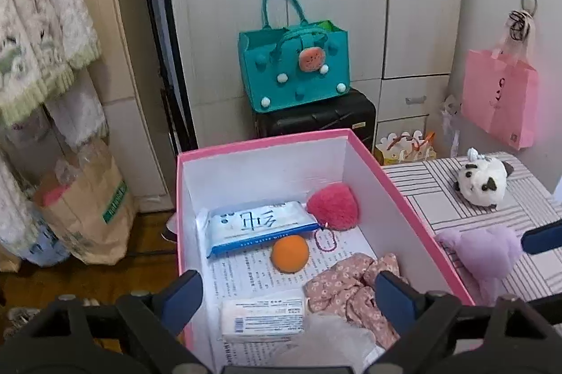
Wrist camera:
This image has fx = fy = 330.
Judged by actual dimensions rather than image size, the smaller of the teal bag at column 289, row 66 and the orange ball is the orange ball.
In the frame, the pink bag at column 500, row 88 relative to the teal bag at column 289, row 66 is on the right.
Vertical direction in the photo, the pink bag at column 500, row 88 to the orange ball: down.
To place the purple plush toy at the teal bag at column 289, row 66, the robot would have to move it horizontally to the left in the image.
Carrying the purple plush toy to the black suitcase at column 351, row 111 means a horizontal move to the left in the frame.
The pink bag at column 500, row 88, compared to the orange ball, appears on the right side in the image.
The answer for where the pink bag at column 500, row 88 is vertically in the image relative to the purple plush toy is up.
